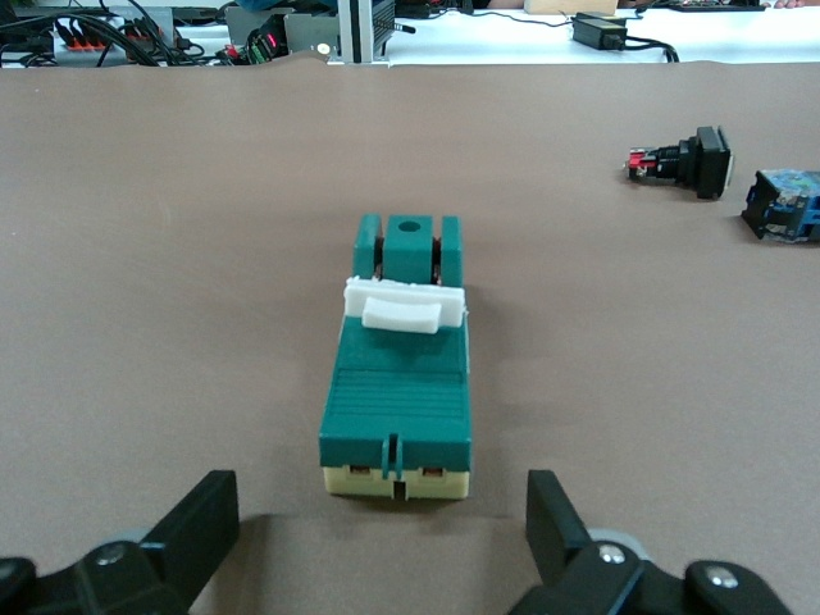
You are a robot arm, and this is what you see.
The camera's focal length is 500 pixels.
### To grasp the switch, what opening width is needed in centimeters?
4.3 cm.

